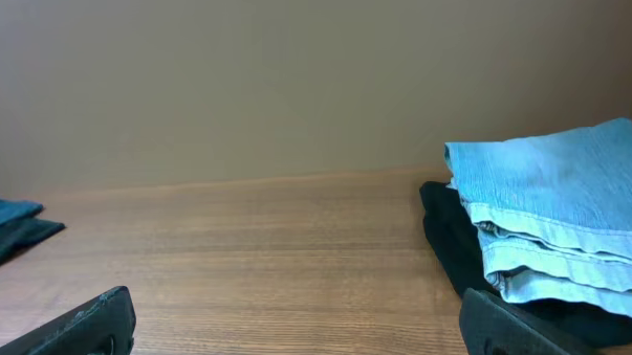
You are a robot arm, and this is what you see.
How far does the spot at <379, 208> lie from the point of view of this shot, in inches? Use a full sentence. The range from the camera to the spot at <379, 208> is 19.5 inches.
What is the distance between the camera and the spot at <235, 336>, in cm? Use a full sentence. The estimated depth of the spot at <235, 336> from the camera is 31.9 centimeters.
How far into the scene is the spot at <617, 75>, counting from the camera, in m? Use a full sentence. The range from the camera to the spot at <617, 75> is 0.505 meters.
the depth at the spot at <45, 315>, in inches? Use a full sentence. From where the picture was taken, the spot at <45, 315> is about 14.8 inches away.
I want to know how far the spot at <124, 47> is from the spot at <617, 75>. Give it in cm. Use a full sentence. distance from the spot at <124, 47> to the spot at <617, 75> is roughly 76.7 centimeters
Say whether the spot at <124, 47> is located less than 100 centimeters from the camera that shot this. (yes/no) yes
